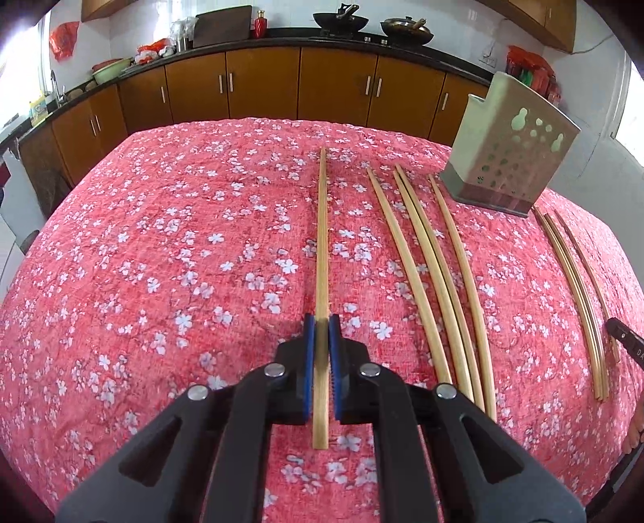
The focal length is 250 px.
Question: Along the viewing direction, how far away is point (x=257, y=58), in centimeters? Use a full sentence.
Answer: From where the picture was taken, point (x=257, y=58) is about 89.6 centimetres away.

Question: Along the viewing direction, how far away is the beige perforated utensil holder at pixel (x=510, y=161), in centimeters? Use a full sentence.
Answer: From where the picture was taken, the beige perforated utensil holder at pixel (x=510, y=161) is about 17.9 centimetres away.

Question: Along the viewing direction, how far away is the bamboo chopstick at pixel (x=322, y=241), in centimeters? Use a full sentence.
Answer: From where the picture was taken, the bamboo chopstick at pixel (x=322, y=241) is about 16.3 centimetres away.

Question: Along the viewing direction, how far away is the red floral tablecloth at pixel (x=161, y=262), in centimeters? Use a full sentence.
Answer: From where the picture was taken, the red floral tablecloth at pixel (x=161, y=262) is about 14.9 centimetres away.

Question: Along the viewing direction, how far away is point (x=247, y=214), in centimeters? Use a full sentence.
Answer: From where the picture was taken, point (x=247, y=214) is about 18.5 centimetres away.

